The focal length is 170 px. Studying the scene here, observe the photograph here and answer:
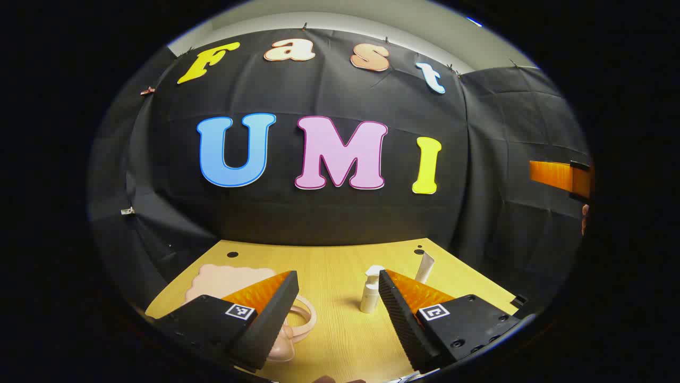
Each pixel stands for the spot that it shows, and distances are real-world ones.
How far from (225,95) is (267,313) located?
0.818 meters

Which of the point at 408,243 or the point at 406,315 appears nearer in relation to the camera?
the point at 406,315

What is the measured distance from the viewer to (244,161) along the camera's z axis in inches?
22.07

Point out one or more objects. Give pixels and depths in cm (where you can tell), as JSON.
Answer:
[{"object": "wooden table", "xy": [340, 330]}, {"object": "white tube", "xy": [425, 266], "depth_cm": 40.2}, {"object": "white pump bottle", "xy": [371, 293], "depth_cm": 33.4}, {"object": "small pink suitcase", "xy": [225, 279]}]

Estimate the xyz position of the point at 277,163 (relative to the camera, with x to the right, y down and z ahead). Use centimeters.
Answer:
(-24.9, -13.6, 59.9)

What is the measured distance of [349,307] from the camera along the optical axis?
1.308ft

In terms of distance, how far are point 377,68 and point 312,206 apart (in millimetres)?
778

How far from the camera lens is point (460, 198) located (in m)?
0.837

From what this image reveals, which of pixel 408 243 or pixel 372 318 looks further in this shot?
pixel 408 243

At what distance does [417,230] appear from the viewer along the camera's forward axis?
2.699ft

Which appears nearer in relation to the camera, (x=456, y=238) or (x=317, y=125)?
(x=317, y=125)

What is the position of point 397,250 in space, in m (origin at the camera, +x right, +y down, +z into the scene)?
(0.252, 0.299, 0.750)

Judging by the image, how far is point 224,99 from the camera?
47.2 centimetres

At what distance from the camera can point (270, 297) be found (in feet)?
0.291

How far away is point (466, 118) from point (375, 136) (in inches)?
26.34

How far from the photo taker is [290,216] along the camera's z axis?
67.9 centimetres

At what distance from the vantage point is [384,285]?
4.73 inches

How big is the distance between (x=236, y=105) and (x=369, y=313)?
0.938 metres
